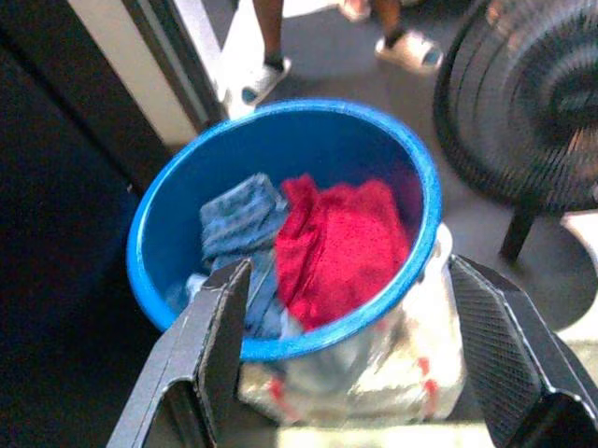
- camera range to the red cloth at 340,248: 18.9 inches
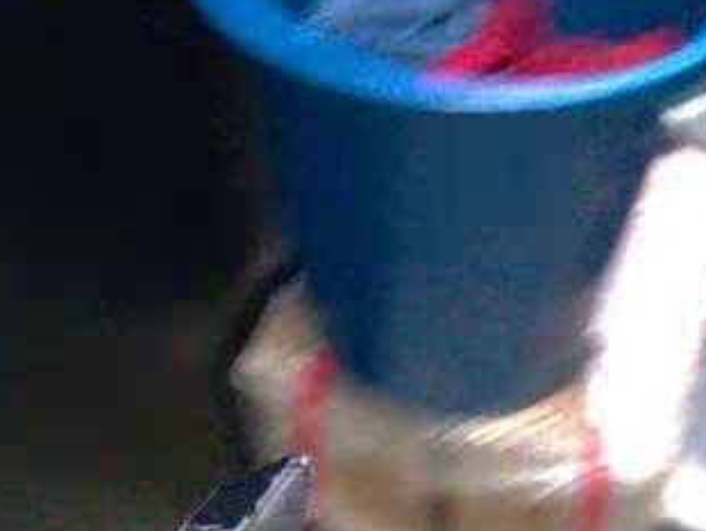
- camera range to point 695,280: 30.2 inches
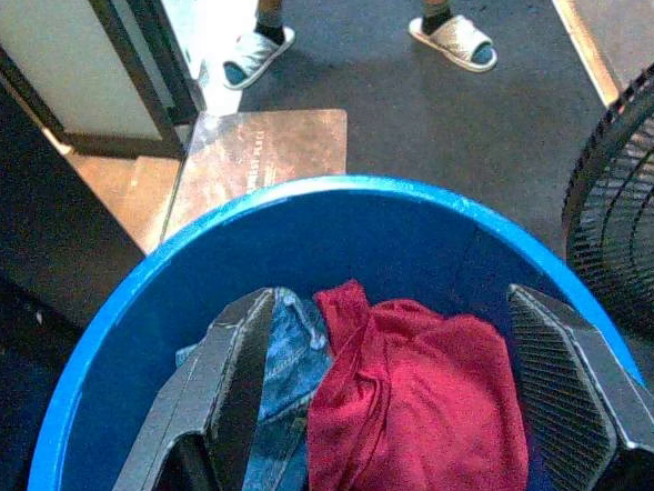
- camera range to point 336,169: 40.5 inches
